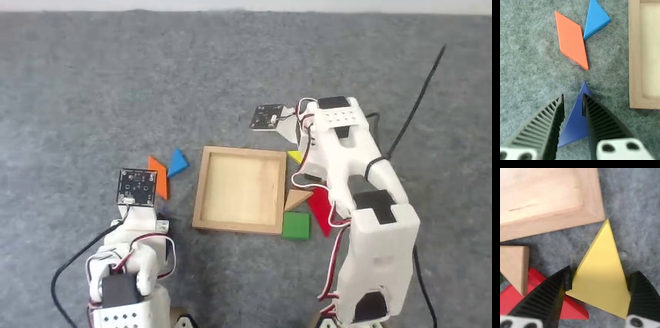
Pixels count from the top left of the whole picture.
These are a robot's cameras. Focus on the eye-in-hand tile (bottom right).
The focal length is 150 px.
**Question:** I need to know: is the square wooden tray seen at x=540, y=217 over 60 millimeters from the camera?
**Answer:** yes

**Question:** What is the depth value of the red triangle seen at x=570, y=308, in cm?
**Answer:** 12.5 centimeters

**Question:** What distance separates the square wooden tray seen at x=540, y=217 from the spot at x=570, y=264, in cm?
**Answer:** 4.3 centimeters

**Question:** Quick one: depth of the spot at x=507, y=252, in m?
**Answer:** 0.104 meters

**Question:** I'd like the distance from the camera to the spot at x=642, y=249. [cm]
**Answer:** 10.6 centimeters

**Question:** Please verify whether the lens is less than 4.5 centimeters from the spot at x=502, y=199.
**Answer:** no

